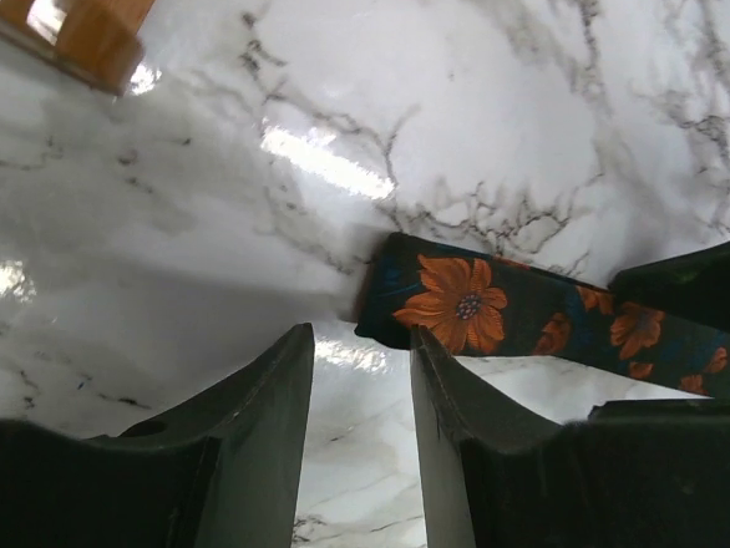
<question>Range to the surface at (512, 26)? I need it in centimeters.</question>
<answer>16.5 cm.</answer>
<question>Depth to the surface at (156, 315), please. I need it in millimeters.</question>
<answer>133 mm.</answer>
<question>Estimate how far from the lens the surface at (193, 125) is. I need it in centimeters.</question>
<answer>12.5 cm.</answer>
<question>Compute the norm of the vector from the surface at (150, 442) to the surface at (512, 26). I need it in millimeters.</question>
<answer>167 mm.</answer>
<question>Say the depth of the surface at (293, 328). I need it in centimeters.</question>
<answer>14.5 cm.</answer>
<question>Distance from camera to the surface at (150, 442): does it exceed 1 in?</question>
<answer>Yes.</answer>
